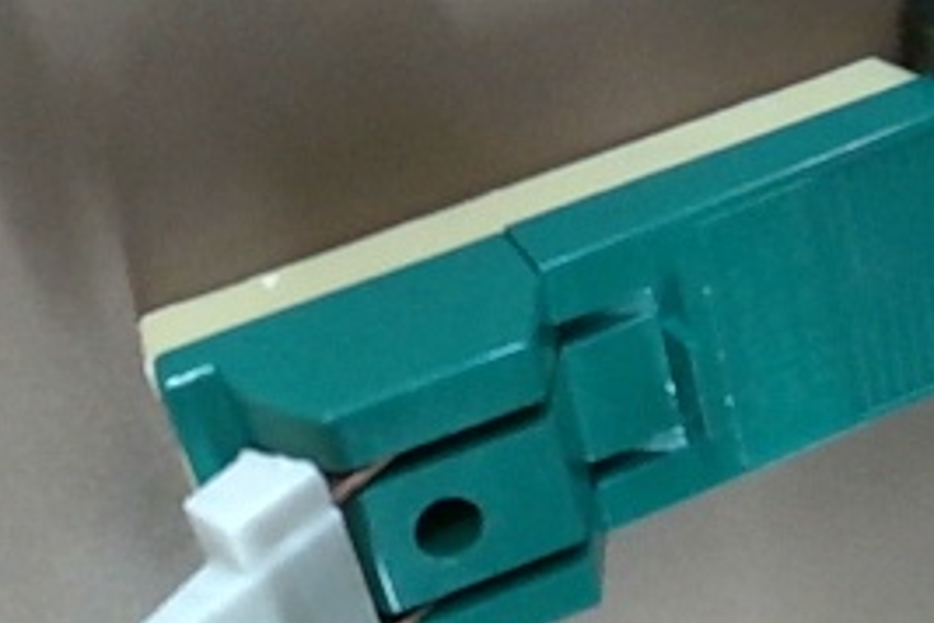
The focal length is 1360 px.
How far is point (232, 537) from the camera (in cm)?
15.8
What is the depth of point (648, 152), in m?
0.194
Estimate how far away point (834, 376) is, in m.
0.190
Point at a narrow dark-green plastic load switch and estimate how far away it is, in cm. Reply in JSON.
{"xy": [596, 341], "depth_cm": 17.8}
